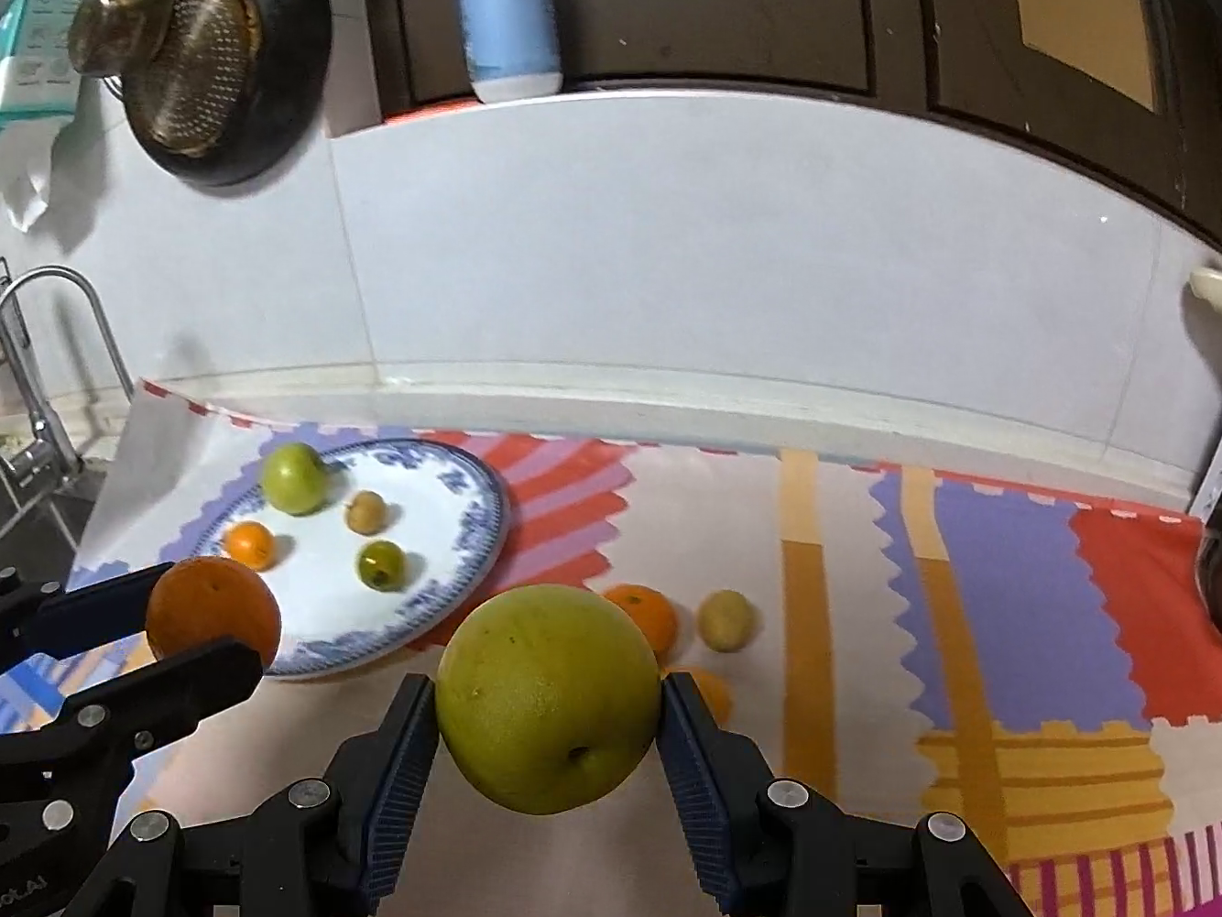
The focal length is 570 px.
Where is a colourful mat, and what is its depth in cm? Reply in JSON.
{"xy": [998, 600], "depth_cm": 25.0}
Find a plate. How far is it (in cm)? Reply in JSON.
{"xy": [448, 582], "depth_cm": 29.3}
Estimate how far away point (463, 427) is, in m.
0.418
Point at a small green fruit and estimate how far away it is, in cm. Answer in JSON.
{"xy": [381, 565], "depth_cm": 29.2}
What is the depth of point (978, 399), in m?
0.292
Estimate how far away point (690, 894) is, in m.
0.170
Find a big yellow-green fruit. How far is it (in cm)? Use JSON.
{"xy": [550, 710], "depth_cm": 9.7}
